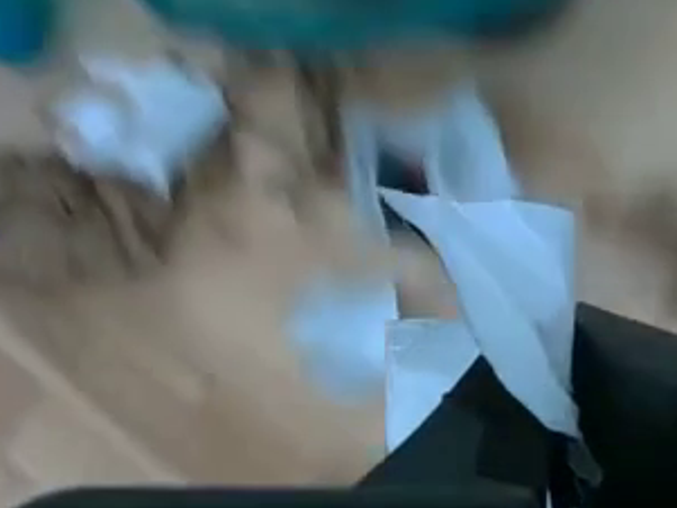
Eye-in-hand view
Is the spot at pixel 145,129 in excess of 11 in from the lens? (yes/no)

yes

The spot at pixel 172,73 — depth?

about 16.3 in

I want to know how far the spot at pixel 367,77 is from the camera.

about 15.7 in

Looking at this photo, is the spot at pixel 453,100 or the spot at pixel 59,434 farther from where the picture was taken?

the spot at pixel 59,434

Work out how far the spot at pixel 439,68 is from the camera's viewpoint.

about 15.1 in

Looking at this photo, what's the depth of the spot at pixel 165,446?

about 16.3 in

